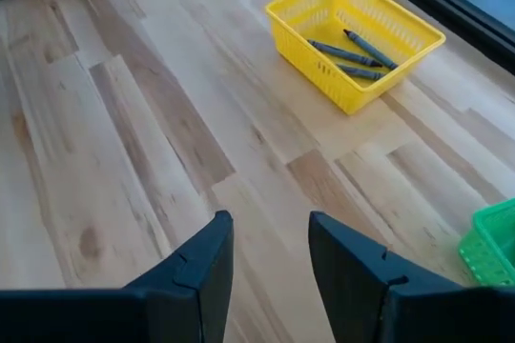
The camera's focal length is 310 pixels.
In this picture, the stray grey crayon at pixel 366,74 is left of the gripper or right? right
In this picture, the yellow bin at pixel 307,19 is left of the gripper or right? right
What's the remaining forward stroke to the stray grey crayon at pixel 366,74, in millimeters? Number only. 265
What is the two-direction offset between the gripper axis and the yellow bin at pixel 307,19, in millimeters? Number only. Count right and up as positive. 62, 97
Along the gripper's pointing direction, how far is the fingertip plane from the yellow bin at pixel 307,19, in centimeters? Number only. 31.6
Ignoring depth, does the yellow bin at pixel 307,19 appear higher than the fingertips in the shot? yes
